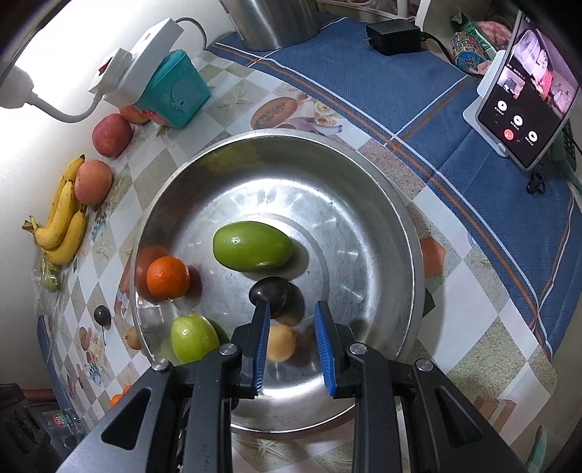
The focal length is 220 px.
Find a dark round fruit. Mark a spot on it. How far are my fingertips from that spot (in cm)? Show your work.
Where the fingertips would meet: pixel (291, 311), depth: about 12.9 cm
Dark round fruit: pixel (273, 289), depth: about 14.7 cm
Ahead = object depth - fingertip depth = 14.7 - 12.9 = 1.8 cm
Right of the fingertips: about -1.2 cm
Down from the fingertips: about -1.0 cm
Straight-line distance = sqrt(ahead^2 + right^2 + down^2) = sqrt(1.8^2 + (-1.2)^2 + (-1.0)^2) = 2.4 cm
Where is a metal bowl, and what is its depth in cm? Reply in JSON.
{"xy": [356, 257], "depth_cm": 15.5}
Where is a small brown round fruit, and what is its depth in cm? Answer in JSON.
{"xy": [132, 339], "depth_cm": 17.4}
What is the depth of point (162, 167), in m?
0.224
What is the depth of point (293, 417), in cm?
12.8
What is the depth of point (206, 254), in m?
0.188
